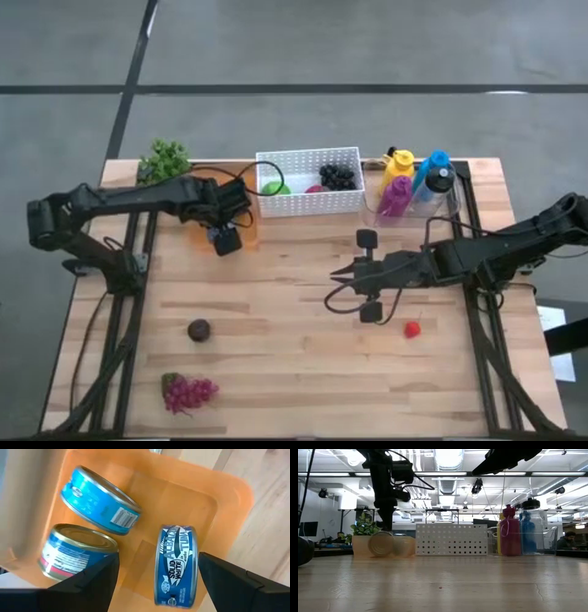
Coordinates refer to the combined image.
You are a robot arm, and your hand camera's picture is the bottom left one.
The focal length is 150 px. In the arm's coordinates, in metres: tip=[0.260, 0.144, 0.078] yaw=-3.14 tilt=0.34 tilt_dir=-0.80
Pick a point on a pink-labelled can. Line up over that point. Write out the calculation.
Pink-labelled can: at (74, 551)
Where the gripper would land: (161, 553)
Gap right in the image ≈ -0.086 m
Gap up in the image ≈ -0.003 m
Image right, in the arm's axes = (cos(yaw), sin(yaw)) = (cos(-3.14), sin(-3.14)) = (-1.000, -0.002)
Image up, in the arm's axes = (-sin(yaw), cos(yaw)) = (0.002, -1.000)
Move = gap right × image right + gap up × image up = -0.086 × (-1.000, -0.002) + (-0.003) × (0.002, -1.000) = (0.086, 0.003) m
New position = tip + move = (0.260, 0.144) + (0.086, 0.003) = (0.346, 0.147) m
Distance to move = √(0.086² + 0.003²) = 0.086 m
Lined up before moving (within 0.02 m)? 0.086 ≥ 0.02, so no
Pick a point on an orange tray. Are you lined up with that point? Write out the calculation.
Orange tray: at (217, 499)
Where the gripper would land: (161, 553)
Gap right in the image ≈ 0.057 m
Gap up in the image ≈ 0.051 m
Image right, in the arm's axes = (cos(yaw), sin(yaw)) = (cos(-3.14), sin(-3.14)) = (-1.000, -0.002)
Image up, in the arm's axes = (-sin(yaw), cos(yaw)) = (0.002, -1.000)
Move = gap right × image right + gap up × image up = 0.057 × (-1.000, -0.002) + 0.051 × (0.002, -1.000) = (-0.057, -0.051) m
New position = tip + move = (0.260, 0.144) + (-0.057, -0.051) = (0.203, 0.093) m
Distance to move = √((-0.057)² + (-0.051)²) = 0.076 m
Lined up (within 0.02 m)? 0.076 ≥ 0.02, so no
